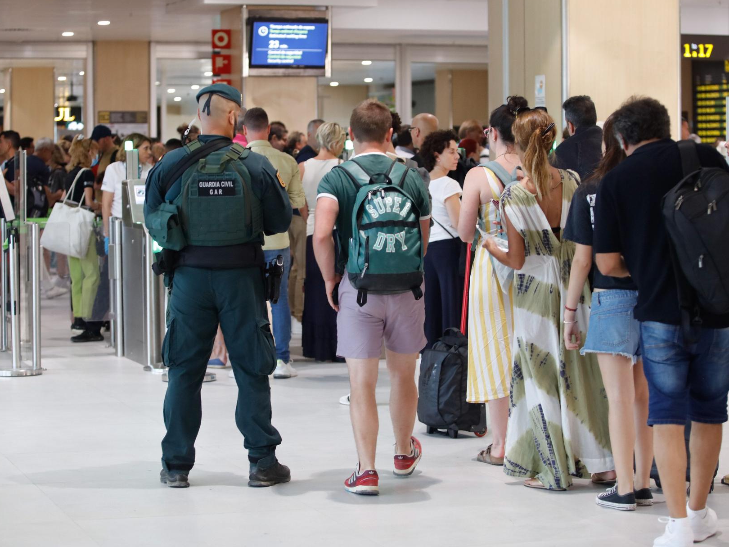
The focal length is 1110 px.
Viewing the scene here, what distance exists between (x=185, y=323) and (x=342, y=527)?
1.05 m

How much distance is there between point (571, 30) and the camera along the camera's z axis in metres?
8.18

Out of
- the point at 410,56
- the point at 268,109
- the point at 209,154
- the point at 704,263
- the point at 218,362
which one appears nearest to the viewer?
the point at 704,263

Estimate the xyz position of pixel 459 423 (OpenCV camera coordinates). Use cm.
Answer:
(46, 72, 535)

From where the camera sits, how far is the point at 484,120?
21.2 metres

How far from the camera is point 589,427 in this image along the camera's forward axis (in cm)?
439

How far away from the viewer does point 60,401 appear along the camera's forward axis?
634 cm

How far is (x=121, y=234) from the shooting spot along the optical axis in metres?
8.02

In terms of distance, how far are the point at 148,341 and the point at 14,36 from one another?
11924 mm

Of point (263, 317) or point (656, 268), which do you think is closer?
point (656, 268)

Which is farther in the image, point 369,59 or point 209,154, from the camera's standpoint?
point 369,59

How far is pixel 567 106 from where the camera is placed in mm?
5137

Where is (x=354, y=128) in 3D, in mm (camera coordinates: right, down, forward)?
(-41, -583, 4445)

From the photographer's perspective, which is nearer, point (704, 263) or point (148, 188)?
point (704, 263)

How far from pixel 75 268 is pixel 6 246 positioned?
155 cm

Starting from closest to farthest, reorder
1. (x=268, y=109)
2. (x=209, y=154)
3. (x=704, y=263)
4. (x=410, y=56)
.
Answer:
(x=704, y=263) → (x=209, y=154) → (x=268, y=109) → (x=410, y=56)

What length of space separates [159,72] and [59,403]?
14.4m

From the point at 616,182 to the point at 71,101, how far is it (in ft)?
65.5

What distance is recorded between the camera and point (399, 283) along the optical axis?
167 inches

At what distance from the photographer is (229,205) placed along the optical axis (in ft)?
14.1

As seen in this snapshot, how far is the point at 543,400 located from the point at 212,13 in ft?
37.6

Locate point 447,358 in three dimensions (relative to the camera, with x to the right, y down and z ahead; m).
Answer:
(0.39, 0.40, 5.17)

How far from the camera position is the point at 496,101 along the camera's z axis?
8824 mm
